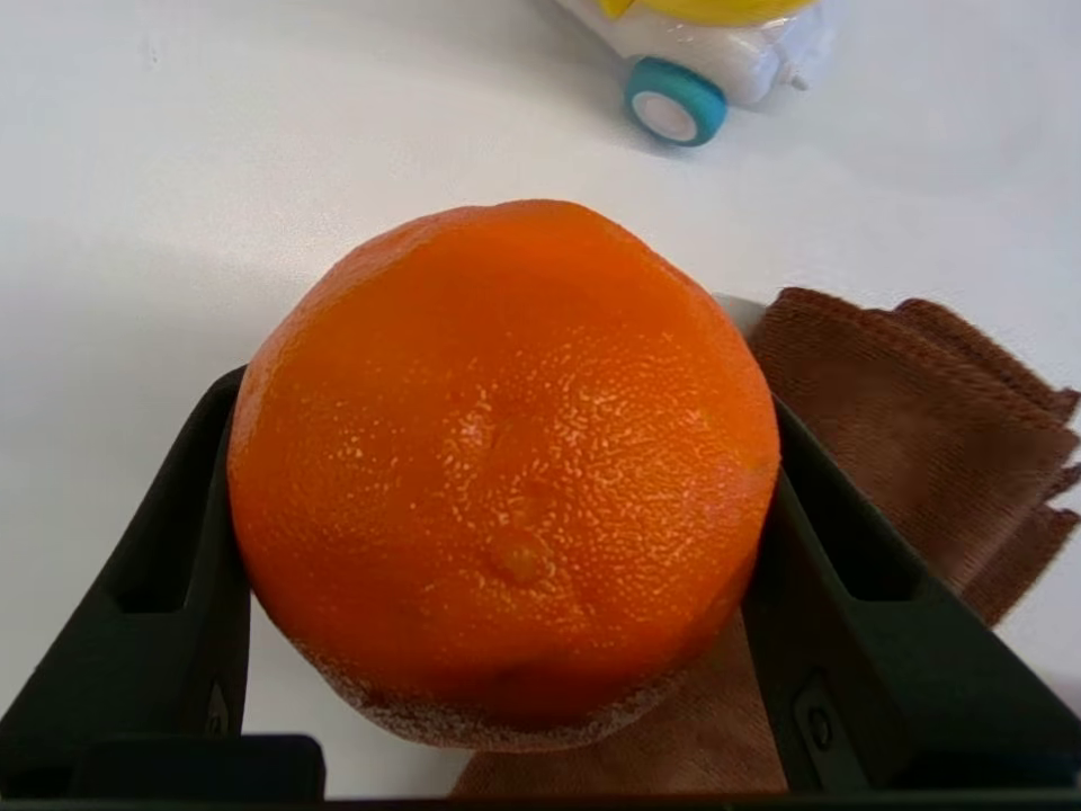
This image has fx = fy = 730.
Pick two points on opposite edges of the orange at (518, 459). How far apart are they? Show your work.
True span ≈ 6.4 cm
Edge pixels: (319, 669), (689, 279)
Apparent span = √((689 - 319)² + (669 - 279)²) = 538 px
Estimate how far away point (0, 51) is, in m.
0.172
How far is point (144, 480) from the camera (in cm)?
18.2
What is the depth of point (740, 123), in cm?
18.6
